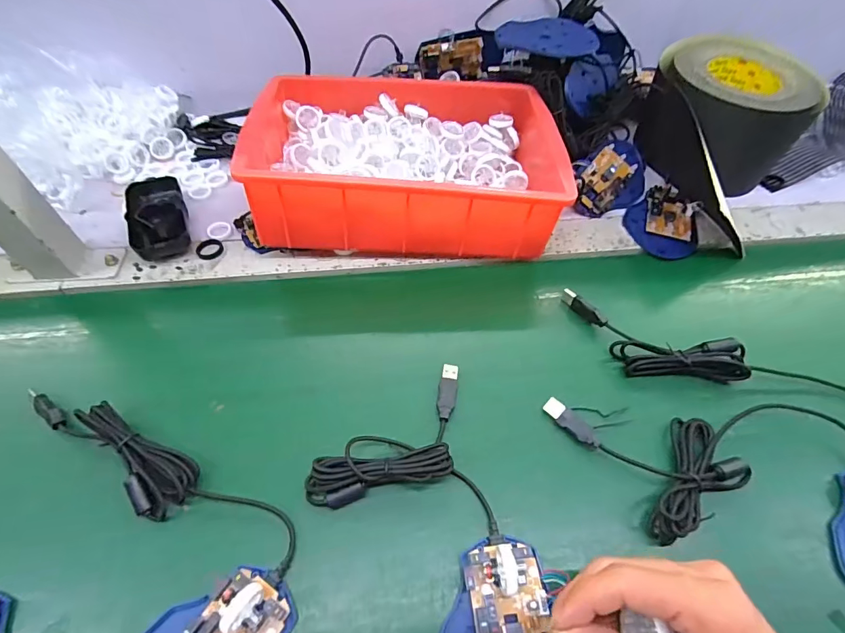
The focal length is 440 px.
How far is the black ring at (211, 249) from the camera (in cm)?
43.9
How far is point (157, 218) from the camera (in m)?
0.432
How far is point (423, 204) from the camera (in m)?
0.409
